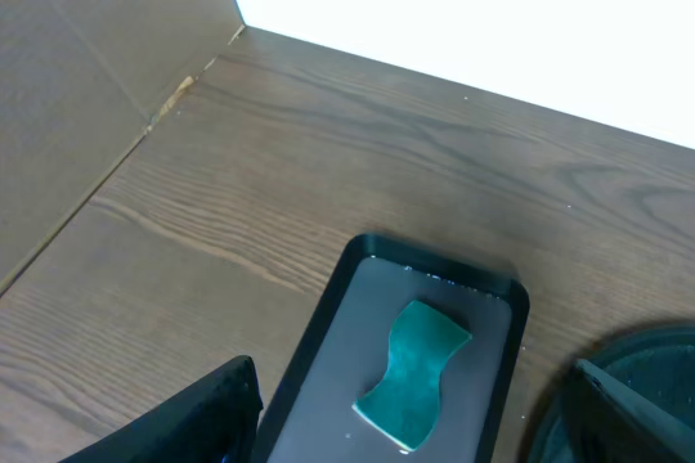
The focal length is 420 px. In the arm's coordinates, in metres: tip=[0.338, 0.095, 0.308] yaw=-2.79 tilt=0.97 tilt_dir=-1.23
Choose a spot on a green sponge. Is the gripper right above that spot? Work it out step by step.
Green sponge: pixel (407, 435)
Spot straight below the gripper: (405, 441)
Offset right in the image ≈ 0.002 m
Offset up in the image ≈ 0.005 m
Image right, in the arm's axes = (cos(yaw), sin(yaw)) = (cos(-2.79), sin(-2.79)) = (-0.939, -0.344)
Image up, in the arm's axes = (-sin(yaw), cos(yaw)) = (0.344, -0.939)
Move = offset right × image right + offset up × image up = 0.002 × (-0.939, -0.344) + 0.005 × (0.344, -0.939) = (0.000, -0.005) m
New position = tip + move = (0.338, 0.095) + (0.000, -0.005) = (0.338, 0.090) m
Length of the move = √(0.000² + (-0.005)²) = 0.005 m
Lined up (within 0.02 m)? 0.005 < 0.02, so yes
